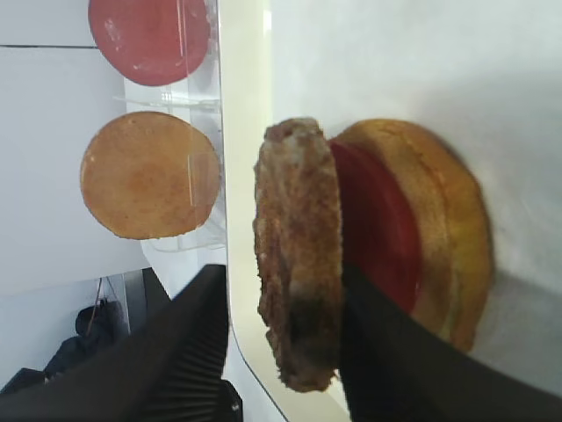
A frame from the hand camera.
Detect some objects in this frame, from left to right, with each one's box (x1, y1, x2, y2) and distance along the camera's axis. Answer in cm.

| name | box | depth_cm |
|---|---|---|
| red tomato slice | [89, 0, 211, 86] | 29.2 |
| clear plastic container | [116, 0, 226, 252] | 35.2 |
| white paper sheet | [272, 0, 562, 394] | 12.4 |
| red tomato slice | [330, 142, 422, 312] | 13.4 |
| brown burger bun | [334, 120, 493, 351] | 12.3 |

